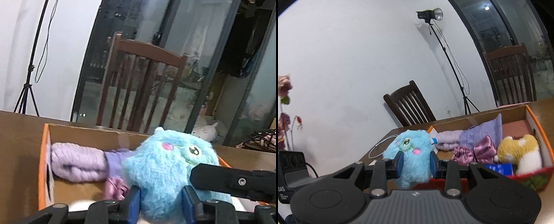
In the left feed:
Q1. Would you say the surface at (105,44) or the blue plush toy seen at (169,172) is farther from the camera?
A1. That would be the surface at (105,44).

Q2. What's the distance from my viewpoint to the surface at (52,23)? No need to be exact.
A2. Roughly 157 centimetres.

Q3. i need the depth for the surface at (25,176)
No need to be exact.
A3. The surface at (25,176) sits about 33 centimetres away.

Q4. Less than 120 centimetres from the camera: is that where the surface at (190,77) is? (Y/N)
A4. N

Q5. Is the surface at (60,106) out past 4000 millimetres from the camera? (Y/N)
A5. N

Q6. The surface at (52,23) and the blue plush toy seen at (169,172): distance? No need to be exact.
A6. It's about 172 centimetres.

